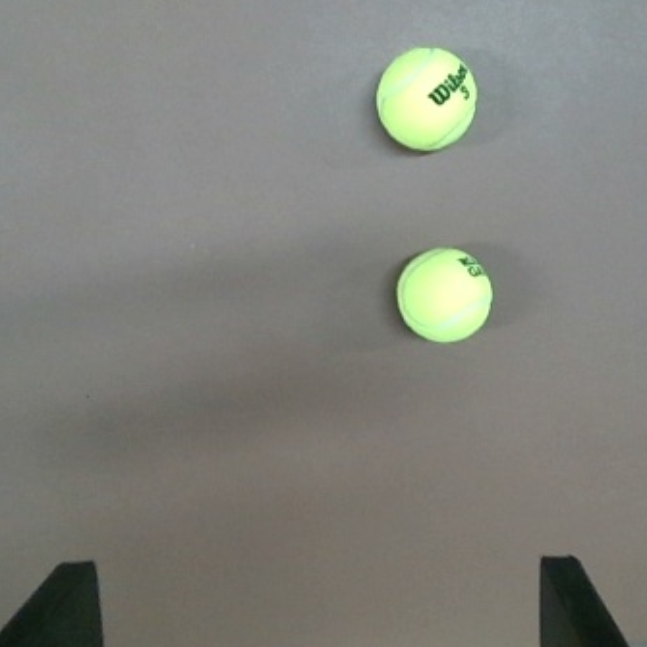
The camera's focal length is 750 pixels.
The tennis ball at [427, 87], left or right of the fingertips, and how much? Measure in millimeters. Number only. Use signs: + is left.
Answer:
-51
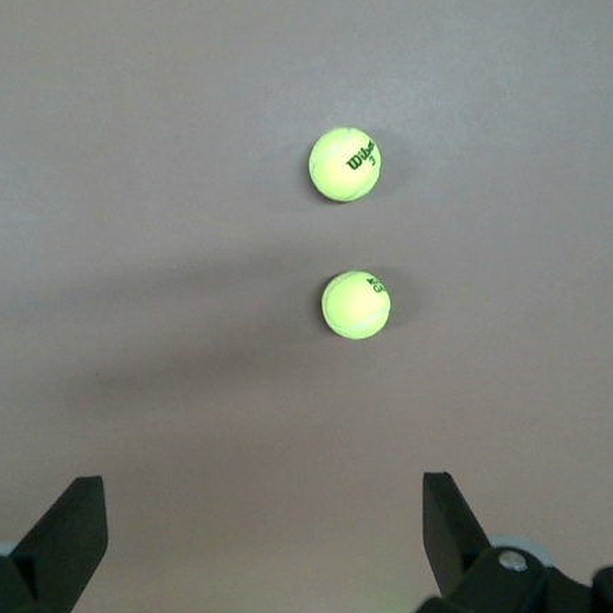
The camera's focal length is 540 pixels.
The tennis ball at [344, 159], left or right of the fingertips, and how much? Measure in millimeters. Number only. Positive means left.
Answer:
-54
